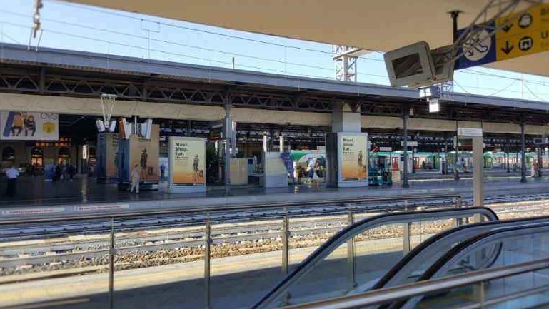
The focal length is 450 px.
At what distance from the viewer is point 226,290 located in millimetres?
5980

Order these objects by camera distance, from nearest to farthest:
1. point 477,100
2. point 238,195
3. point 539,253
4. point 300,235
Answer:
point 539,253, point 300,235, point 238,195, point 477,100

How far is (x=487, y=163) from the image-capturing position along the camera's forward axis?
62855mm

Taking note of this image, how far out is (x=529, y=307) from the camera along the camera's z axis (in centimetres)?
323

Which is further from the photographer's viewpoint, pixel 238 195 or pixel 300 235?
pixel 238 195

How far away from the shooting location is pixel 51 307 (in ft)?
15.3

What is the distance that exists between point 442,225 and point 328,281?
2.57 meters

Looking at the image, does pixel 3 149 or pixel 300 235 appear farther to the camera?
pixel 3 149

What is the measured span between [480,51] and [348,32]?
1854 millimetres

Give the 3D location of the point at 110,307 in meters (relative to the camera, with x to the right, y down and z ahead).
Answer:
(-1.90, 1.77, 5.17)

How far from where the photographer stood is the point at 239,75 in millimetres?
20598

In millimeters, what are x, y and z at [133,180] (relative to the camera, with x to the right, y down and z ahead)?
(-7195, 1350, 22898)

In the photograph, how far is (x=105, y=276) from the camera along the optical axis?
212 inches

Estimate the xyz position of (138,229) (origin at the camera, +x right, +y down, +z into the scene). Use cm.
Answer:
(-175, 96, 576)

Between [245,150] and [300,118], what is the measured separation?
121 ft

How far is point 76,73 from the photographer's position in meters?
18.9

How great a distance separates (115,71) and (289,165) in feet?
38.8

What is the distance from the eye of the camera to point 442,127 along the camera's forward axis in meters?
31.3

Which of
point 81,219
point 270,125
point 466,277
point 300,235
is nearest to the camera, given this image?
point 466,277

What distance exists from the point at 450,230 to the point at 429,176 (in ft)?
129

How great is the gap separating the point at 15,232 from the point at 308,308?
15.4 ft

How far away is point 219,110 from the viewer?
23636 millimetres

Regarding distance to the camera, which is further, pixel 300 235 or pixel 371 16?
pixel 300 235
